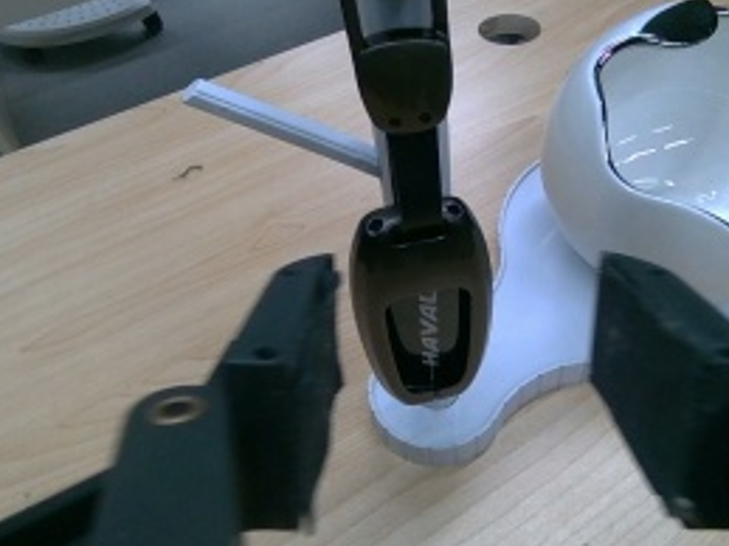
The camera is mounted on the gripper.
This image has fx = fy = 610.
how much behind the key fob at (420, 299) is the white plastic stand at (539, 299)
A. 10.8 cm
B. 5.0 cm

A

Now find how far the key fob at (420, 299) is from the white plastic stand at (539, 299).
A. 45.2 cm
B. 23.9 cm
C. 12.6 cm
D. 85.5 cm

C

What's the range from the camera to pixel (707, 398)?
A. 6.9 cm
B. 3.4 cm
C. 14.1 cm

A

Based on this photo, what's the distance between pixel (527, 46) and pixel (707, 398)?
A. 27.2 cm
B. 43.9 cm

B

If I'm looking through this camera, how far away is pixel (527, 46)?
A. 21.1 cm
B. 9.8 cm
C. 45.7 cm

C

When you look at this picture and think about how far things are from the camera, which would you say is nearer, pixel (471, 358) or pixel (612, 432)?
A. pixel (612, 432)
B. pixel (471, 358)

B

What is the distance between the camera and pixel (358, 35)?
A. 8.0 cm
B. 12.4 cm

B

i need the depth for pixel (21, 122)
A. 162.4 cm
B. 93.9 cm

A

